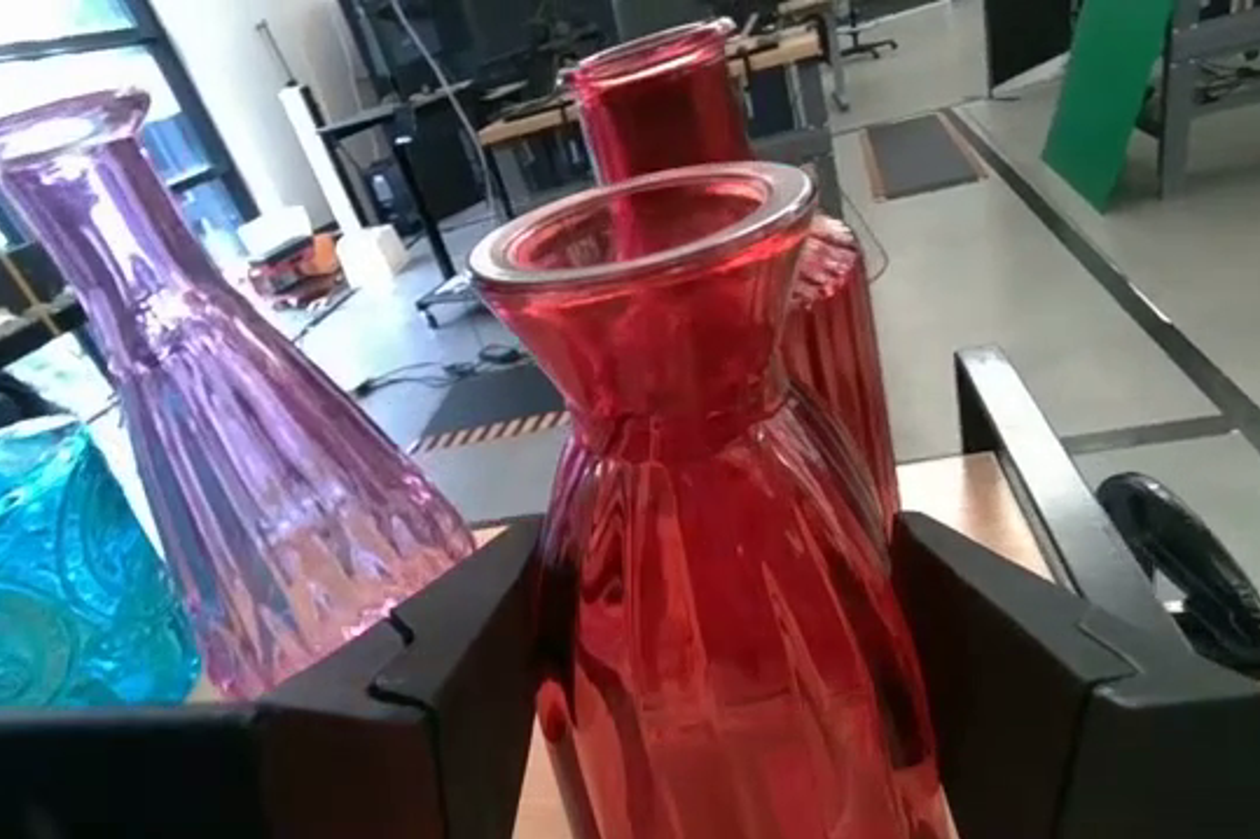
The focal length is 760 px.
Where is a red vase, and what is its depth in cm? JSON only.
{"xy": [732, 709], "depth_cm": 8.1}
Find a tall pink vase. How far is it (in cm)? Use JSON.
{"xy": [312, 529], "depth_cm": 15.8}
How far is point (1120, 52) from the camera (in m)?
2.682
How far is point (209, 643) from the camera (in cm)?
16.1
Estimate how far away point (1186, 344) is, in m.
1.939
